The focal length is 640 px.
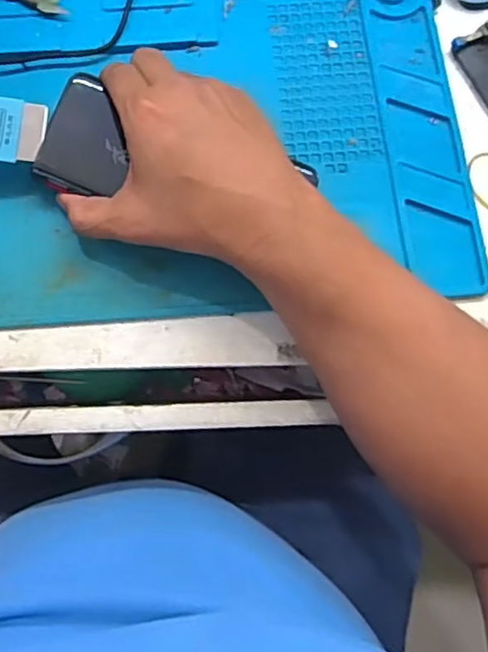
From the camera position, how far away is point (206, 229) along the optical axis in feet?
1.105

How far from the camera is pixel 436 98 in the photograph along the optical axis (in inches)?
17.01

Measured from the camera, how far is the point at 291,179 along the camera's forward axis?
345 millimetres

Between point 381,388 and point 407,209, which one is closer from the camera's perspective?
point 381,388

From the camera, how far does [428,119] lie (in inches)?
17.10

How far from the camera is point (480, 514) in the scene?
1.166 ft

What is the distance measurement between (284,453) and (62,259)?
0.915 feet

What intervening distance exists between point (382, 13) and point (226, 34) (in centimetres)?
11.3

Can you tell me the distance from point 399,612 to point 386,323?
0.332 meters

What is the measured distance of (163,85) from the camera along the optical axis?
1.082 feet

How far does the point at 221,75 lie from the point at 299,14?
0.074 meters

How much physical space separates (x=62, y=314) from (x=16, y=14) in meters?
0.212

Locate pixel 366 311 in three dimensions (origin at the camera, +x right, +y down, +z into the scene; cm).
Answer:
(6.1, -1.0, 34.5)

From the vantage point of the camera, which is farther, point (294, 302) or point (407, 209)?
point (407, 209)

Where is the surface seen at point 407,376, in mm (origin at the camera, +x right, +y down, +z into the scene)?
(80, 21, 348)

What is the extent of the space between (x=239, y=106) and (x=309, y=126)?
0.092 m

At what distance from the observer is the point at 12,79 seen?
1.303 ft

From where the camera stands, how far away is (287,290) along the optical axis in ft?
1.131

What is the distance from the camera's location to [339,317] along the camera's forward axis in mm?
345

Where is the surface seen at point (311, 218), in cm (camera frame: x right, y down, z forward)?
(3.5, -5.9, 34.0)
